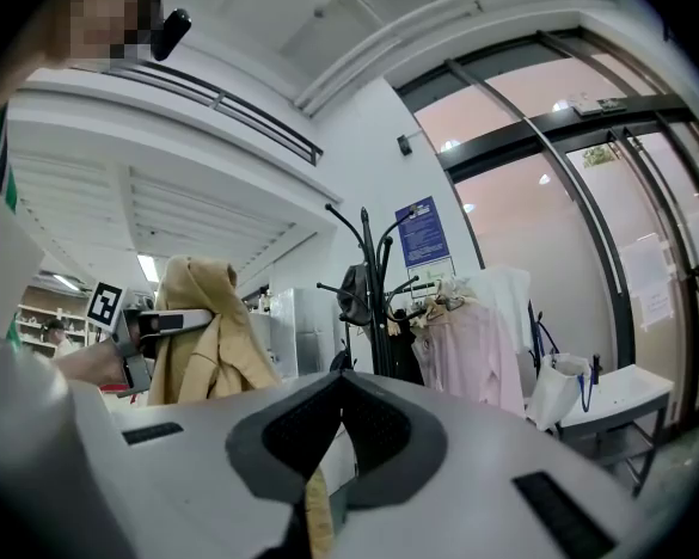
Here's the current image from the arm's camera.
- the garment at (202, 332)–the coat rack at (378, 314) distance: 419 mm
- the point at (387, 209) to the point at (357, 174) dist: 615 mm
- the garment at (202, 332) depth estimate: 206 mm
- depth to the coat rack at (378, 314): 509 mm
